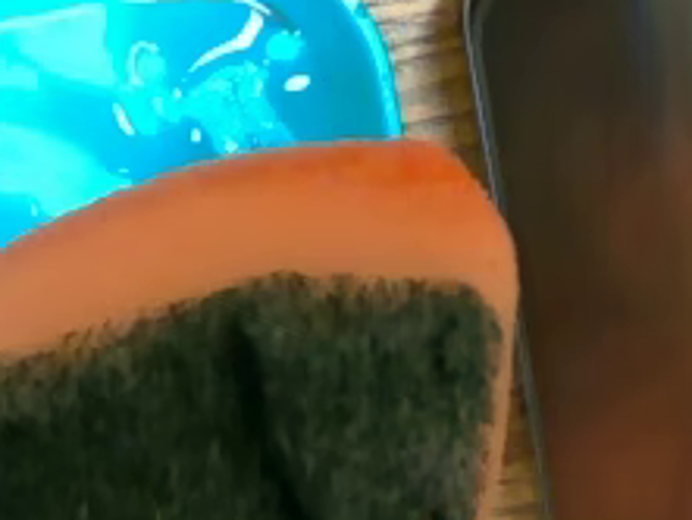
### Tell me the distance from the viewpoint to the orange sponge at (217,424). Measure in cm. Digits only.
6.6

### The surface at (227,352) vs the surface at (521,509), which is nearer the lens?
surface at (227,352)

### Estimate, in the real 3D scene, the distance from the orange sponge at (217,424) to the surface at (227,352). Measure in cm. Digits only.
0.5

### Check which of the surface at (164,505) and the surface at (627,208) is farther from the camera.
surface at (627,208)

### how far away is the surface at (618,258) from the camera in this shot
Measure in cm. Digits only.
27.2

### Work out how far the surface at (612,505) is from the camera's viewpoint. Measure in cm. Digits only.
27.9

